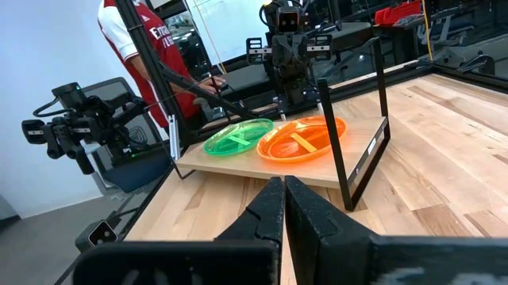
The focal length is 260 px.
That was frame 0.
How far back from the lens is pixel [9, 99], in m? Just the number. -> 2.49
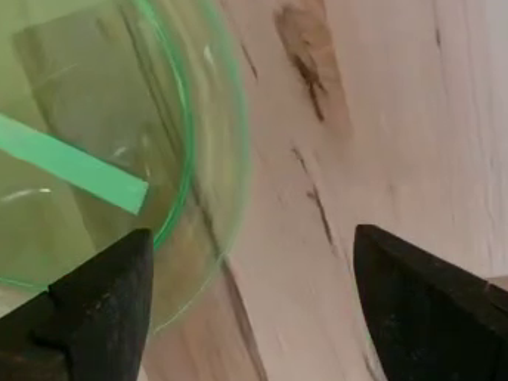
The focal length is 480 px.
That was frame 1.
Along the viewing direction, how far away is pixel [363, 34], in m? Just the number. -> 0.12
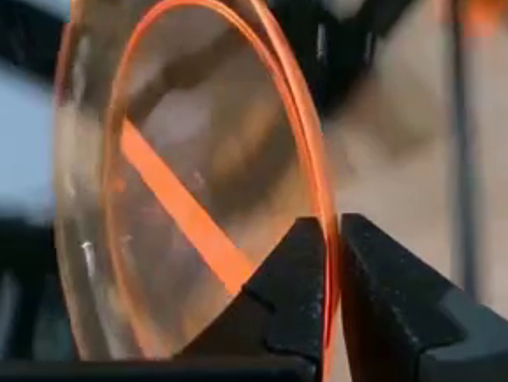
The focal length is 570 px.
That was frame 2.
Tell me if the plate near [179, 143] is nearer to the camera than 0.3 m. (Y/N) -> Y.
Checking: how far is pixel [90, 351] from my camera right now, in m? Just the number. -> 0.19
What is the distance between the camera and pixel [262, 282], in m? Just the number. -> 0.08
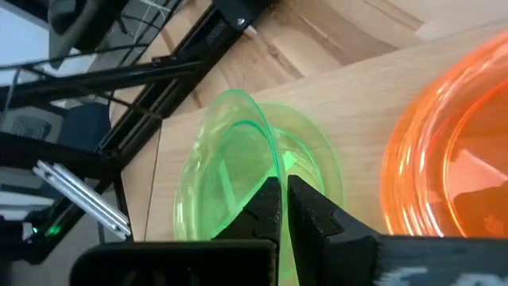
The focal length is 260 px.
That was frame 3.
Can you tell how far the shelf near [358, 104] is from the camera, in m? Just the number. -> 0.18
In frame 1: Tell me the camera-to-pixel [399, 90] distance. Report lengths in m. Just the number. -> 0.13
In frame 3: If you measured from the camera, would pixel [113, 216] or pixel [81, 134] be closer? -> pixel [113, 216]
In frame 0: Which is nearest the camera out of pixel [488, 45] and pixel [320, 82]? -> pixel [320, 82]
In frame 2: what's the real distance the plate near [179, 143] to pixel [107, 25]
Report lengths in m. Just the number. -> 0.05
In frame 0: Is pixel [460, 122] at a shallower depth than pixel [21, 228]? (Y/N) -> Y.
